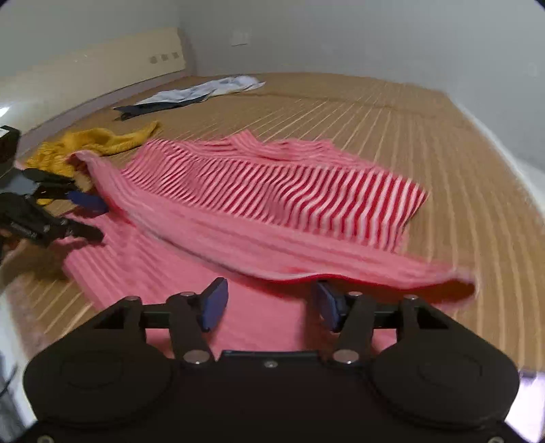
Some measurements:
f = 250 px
<question>Along the viewing direction, how far away is the yellow garment seen at (x=89, y=142)?</question>
<answer>51.4 centimetres</answer>
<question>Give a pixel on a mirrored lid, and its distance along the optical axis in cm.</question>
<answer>I can't tell, because I don't see any mirrored lid.</answer>
<question>Tell me the distance between pixel (x=215, y=12) and pixel (x=474, y=307).</question>
<answer>234.1 centimetres</answer>
